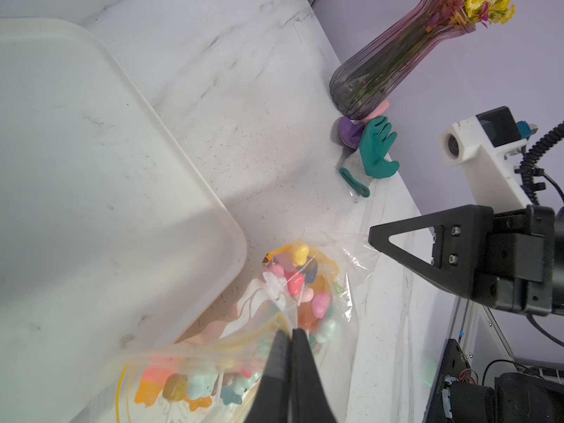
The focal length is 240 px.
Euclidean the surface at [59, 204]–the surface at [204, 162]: 124 mm
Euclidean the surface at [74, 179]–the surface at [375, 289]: 383 mm
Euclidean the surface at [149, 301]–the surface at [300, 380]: 177 mm
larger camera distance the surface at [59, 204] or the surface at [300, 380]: the surface at [59, 204]
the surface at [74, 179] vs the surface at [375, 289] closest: the surface at [74, 179]
